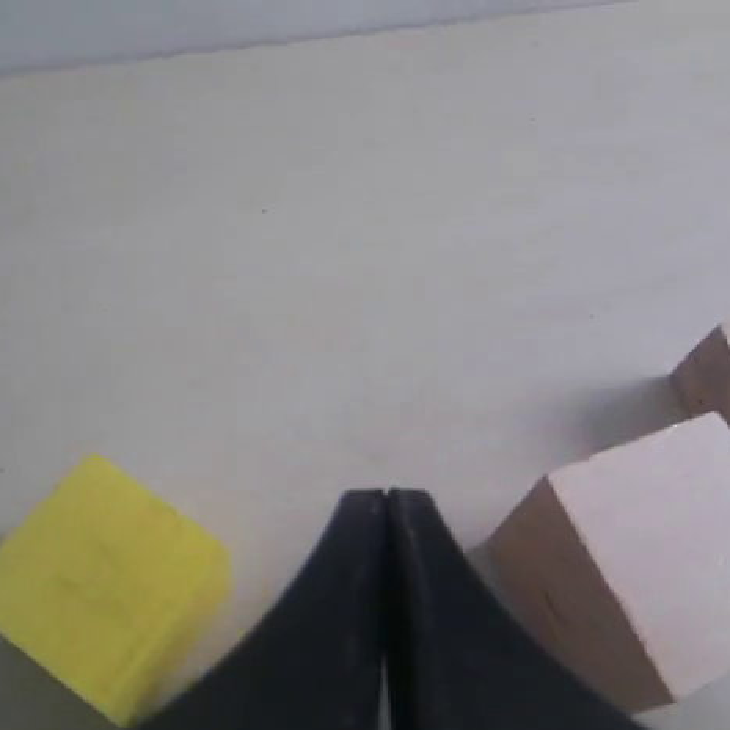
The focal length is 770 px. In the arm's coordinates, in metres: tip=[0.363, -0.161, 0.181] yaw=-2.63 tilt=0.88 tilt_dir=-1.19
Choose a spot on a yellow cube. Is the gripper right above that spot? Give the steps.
Yellow cube: at (107, 581)
Spot straight below the gripper: (305, 686)
Error right in the image ≈ -0.067 m
Error up in the image ≈ 0.023 m
Image right, in the arm's axes = (cos(yaw), sin(yaw)) = (cos(-2.63), sin(-2.63)) = (-0.872, -0.490)
Image up, in the arm's axes = (-sin(yaw), cos(yaw)) = (0.490, -0.872)
Move = error right · image right + error up · image up = -0.067 · (-0.872, -0.490) + 0.023 · (0.490, -0.872) = (0.070, 0.013) m
New position = tip + move = (0.363, -0.161) + (0.070, 0.013) = (0.433, -0.148) m
Length of the move = √(0.070² + 0.013²) = 0.071 m
Lined up (within 0.02 m)? 0.071 ≥ 0.02, so no
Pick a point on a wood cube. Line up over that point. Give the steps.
Wood cube: at (655, 564)
Spot straight below the gripper: (305, 686)
Error right in the image ≈ 0.111 m
Error up in the image ≈ 0.032 m
Image right, in the arm's axes = (cos(yaw), sin(yaw)) = (cos(-2.63), sin(-2.63)) = (-0.872, -0.490)
Image up, in the arm's axes = (-sin(yaw), cos(yaw)) = (0.490, -0.872)
Move = error right · image right + error up · image up = 0.111 · (-0.872, -0.490) + 0.032 · (0.490, -0.872) = (-0.081, -0.082) m
New position = tip + move = (0.363, -0.161) + (-0.081, -0.082) = (0.282, -0.243) m
Length of the move = √((-0.081)² + (-0.082)²) = 0.115 m
Lined up before the move (within 0.02 m)? 0.115 ≥ 0.02, so no
